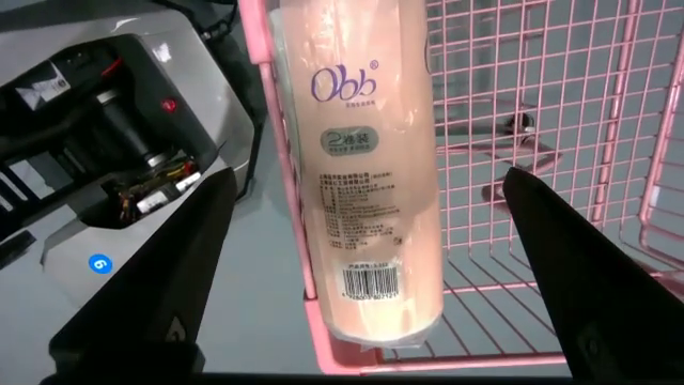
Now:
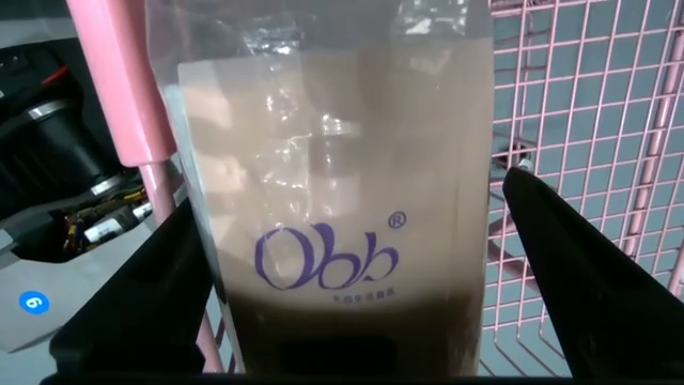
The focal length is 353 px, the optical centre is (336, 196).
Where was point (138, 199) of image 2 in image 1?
[178, 176]
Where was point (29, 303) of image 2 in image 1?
[96, 264]
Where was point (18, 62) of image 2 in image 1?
[82, 58]
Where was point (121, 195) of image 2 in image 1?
[164, 172]
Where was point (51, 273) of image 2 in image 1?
[113, 238]
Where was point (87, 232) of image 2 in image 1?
[138, 204]
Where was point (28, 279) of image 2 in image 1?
[95, 244]
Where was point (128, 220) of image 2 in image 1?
[172, 193]
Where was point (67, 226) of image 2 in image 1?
[121, 200]
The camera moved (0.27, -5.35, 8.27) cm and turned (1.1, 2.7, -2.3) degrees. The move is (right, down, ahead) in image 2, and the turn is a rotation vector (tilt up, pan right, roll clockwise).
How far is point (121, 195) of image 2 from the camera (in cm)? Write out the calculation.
Same point in image 1: (164, 172)
Lens distortion: small
Without the rotation = (164, 172) rotated by (-1.1, -2.7, 2.3) degrees = (144, 171)
Parallax in y = 171 - 195 = -24 px
Pixels from centre = 171 - 196 = -25 px
Depth = (focal length * move down - pixels from centre * move ahead) / parallax = (353 * (-5.35) - (-25) * 8.27) / (-24) = (-1888.55 - (-206.75)) / (-24) = -1681.8 / (-24) = 70.1 cm
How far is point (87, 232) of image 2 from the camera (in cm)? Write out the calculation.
Same point in image 1: (138, 204)
Lens distortion: small
Without the rotation = (138, 204) rotated by (-1.1, -2.7, 2.3) degrees = (115, 203)
Parallax in y = 203 - 232 = -29 px
Pixels from centre = 203 - 196 = 7 px
Depth = (focal length * move down - pixels from centre * move ahead) / parallax = (353 * (-5.35) - 7 * 8.27) / (-29) = (-1888.55 - 57.89) / (-29) = -1946.44 / (-29) = 67.1 cm
